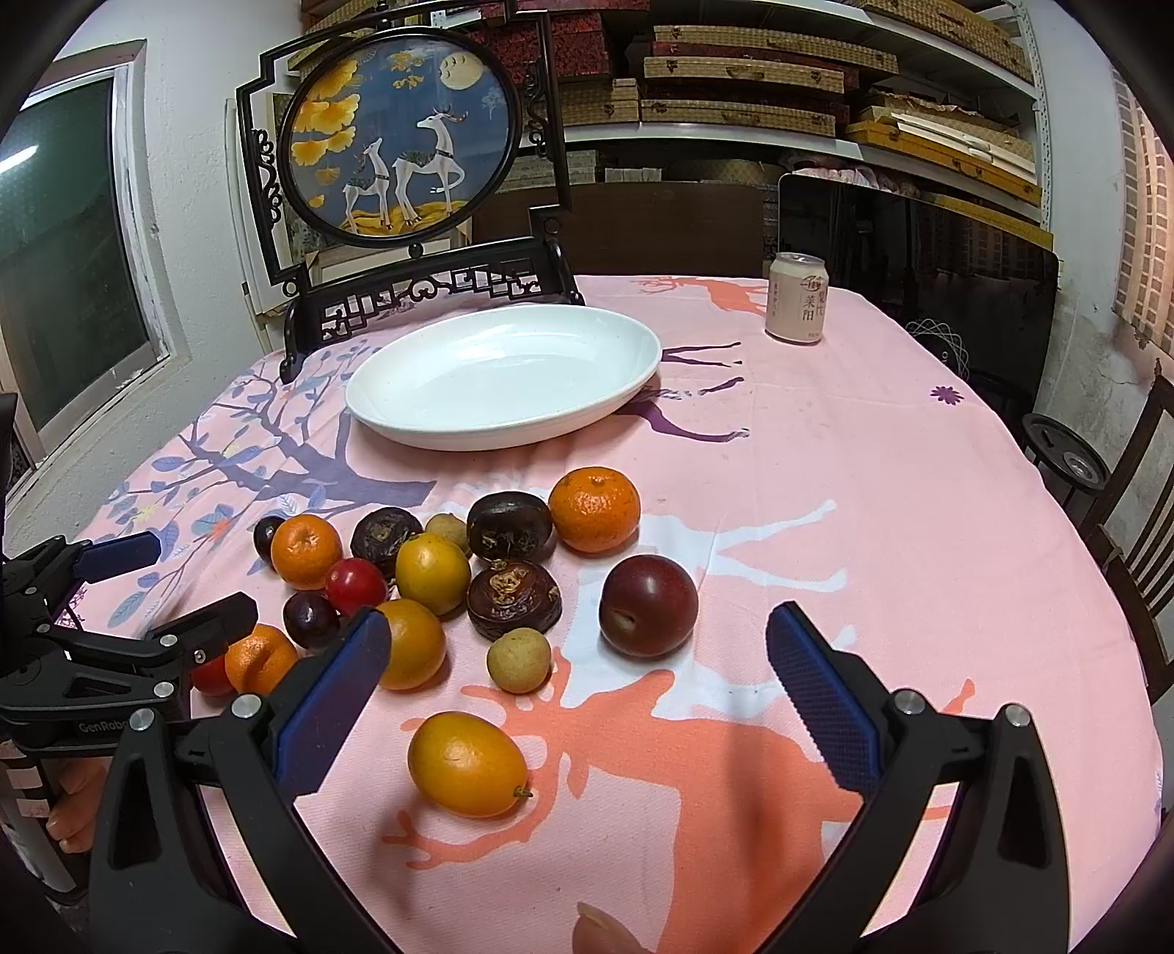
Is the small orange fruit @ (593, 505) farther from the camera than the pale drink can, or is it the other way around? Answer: the pale drink can
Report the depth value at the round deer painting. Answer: about 388 mm
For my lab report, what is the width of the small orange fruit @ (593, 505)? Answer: about 42 mm
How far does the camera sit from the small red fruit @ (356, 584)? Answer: about 179 mm
